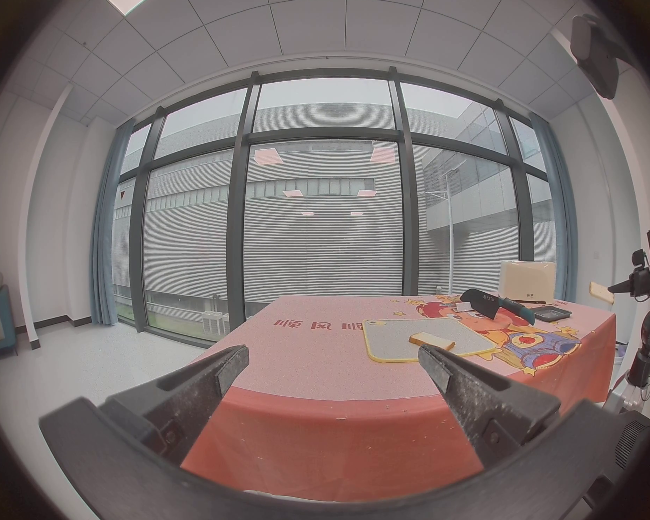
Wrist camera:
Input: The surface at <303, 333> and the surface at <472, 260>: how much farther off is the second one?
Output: around 1.04 m
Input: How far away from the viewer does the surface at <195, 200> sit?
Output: around 1.58 m
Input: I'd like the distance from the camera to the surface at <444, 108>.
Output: around 1.37 m
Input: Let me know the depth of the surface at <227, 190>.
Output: around 1.55 m
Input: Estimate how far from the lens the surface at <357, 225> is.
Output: around 1.52 m
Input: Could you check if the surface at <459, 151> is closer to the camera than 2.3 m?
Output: yes
